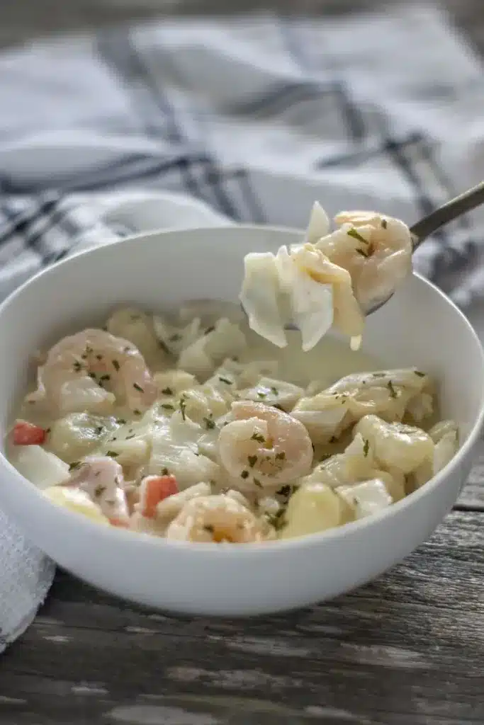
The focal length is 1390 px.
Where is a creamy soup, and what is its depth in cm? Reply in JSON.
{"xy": [221, 430], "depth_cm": 41.8}
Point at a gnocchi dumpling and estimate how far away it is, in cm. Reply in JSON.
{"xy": [314, 510], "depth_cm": 38.4}
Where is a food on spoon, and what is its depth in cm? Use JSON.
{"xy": [327, 276], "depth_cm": 43.1}
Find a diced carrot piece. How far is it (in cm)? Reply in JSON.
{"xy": [156, 492], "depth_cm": 40.3}
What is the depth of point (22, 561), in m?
0.408
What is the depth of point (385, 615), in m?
0.401
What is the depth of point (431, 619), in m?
0.401
